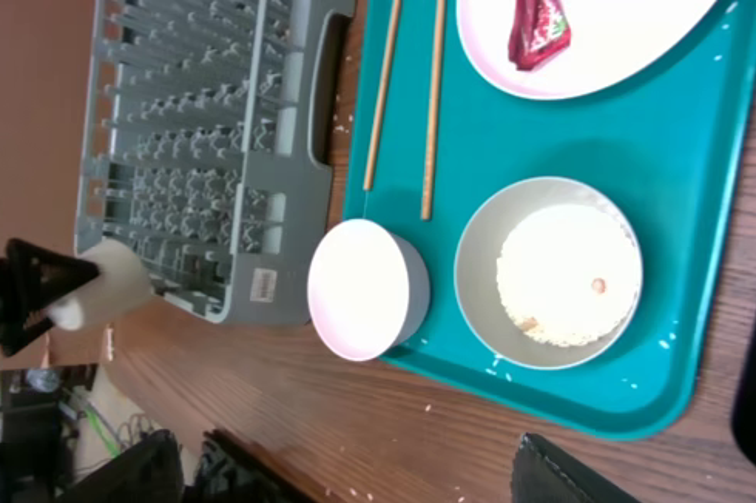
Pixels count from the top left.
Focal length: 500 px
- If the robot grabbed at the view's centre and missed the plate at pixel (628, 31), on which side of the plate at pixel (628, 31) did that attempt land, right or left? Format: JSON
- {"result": "left"}
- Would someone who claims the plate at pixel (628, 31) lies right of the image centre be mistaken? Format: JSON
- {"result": "no"}
